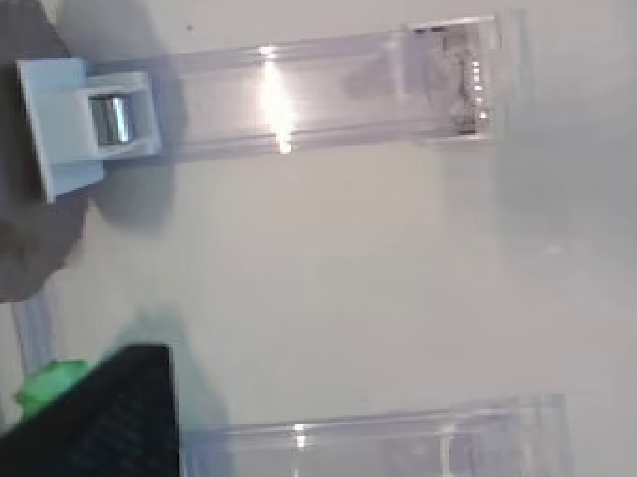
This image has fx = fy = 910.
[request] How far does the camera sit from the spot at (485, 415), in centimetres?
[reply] It's 29.9 centimetres away.
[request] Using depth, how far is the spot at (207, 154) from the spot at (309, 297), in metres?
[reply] Roughly 0.057 metres in a straight line.
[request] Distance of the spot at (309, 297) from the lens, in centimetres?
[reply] About 30.3 centimetres from the camera.
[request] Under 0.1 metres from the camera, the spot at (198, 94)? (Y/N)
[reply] N
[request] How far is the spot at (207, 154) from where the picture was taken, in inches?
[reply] The camera is 11.8 inches from the spot at (207, 154).
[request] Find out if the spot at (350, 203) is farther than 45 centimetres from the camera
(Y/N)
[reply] N
